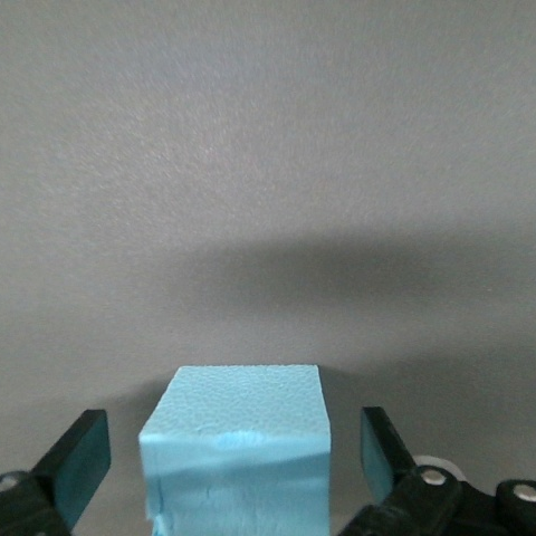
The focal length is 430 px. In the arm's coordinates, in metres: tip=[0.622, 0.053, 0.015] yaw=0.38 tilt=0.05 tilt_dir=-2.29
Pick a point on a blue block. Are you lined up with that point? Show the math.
Blue block: at (239, 446)
Where the gripper would land: (236, 436)
Error right in the image ≈ 0.005 m
Error up in the image ≈ 0.018 m, after correcting for the viewing angle (in raw pixels, the point is below the landing spot)
Image right, in the arm's axes = (cos(yaw), sin(yaw)) = (cos(0.38), sin(0.38)) = (0.929, 0.371)
Image up, in the arm's axes = (-sin(yaw), cos(yaw)) = (-0.371, 0.929)
Move = error right * image right + error up * image up = 0.005 * (0.929, 0.371) + 0.018 * (-0.371, 0.929) = (-0.002, 0.019) m
Target = tip + move = (0.622, 0.053) + (-0.002, 0.019) = (0.620, 0.072) m
Length of the move = sqrt((-0.002)^2 + 0.019^2) = 0.019 m
Lined up (within 0.02 m)? 0.019 < 0.02, so yes
